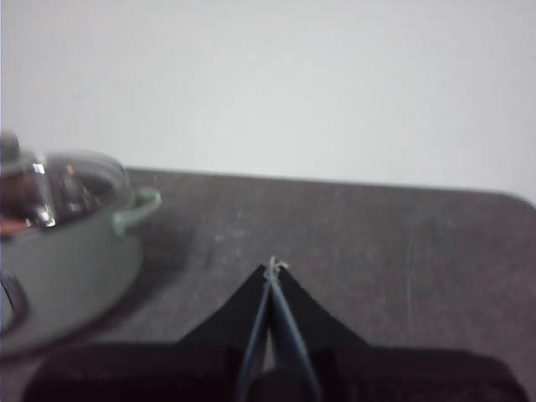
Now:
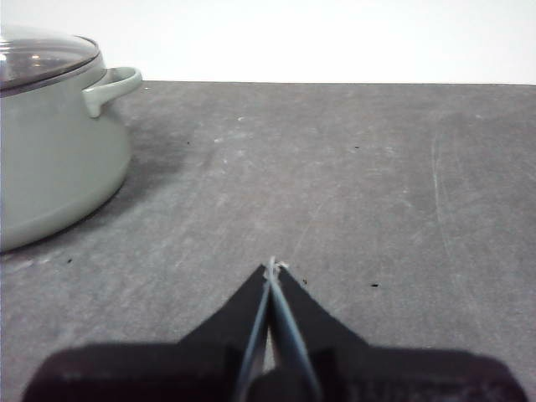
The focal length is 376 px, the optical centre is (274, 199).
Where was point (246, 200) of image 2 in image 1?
hidden
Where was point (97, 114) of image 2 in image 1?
[123, 235]
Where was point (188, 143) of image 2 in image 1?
[191, 240]
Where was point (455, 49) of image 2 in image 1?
[429, 158]
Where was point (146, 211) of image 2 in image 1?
[152, 312]
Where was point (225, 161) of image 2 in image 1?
[224, 260]
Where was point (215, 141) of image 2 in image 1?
[216, 238]
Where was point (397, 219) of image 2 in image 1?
[373, 329]
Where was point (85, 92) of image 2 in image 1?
[113, 215]
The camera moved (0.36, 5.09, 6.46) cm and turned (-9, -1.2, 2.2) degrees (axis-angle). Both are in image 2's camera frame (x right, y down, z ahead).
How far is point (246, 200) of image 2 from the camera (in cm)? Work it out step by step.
In image 1: hidden, so can't triangulate
Estimated depth ~ 38.5 cm
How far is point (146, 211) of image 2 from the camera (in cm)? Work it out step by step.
In image 1: (152, 312)
Lens distortion: small
Without the rotation = (152, 312) rotated by (9, 1.2, -2.2) degrees = (168, 254)
Parallax in y = 254 - 211 = 43 px
Pixels from centre = 254 - 199 = 55 px
Depth = (focal length * move down - pixels from centre * move ahead) / parallax = (376 * 5.09 - 55 * 6.46) / 43 = (1913.84 - 355.3) / 43 = 1558.54 / 43 = 36.2 cm
